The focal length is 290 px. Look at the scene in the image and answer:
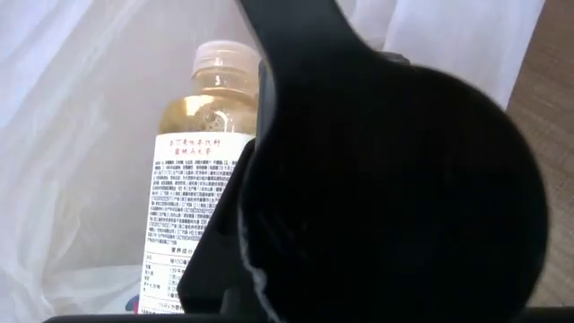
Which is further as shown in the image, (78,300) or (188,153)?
(78,300)

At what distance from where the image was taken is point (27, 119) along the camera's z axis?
0.14m

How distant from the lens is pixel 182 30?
17.3cm

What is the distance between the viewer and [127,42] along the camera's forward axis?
15.7 centimetres

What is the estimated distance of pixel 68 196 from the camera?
0.17 meters

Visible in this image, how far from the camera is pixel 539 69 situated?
0.18 meters

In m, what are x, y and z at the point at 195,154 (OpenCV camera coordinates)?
(-0.040, -0.002, 0.131)

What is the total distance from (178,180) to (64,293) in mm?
122

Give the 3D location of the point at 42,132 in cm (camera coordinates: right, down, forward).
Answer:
(-12.5, -1.4, 15.0)

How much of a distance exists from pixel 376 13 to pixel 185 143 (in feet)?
0.46

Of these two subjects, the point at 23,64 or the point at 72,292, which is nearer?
the point at 23,64

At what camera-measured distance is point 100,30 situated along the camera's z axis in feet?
0.47

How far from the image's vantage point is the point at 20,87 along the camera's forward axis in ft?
0.44

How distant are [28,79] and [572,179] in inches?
11.08

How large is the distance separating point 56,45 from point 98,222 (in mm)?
105

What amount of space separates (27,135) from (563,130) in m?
0.29

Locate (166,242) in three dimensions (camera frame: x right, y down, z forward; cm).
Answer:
(-5.4, 3.7, 13.1)

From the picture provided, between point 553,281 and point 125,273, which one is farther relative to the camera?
point 125,273

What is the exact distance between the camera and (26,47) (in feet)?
0.42

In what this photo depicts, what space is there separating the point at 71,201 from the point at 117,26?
104mm

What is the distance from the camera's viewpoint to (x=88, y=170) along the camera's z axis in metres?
0.17
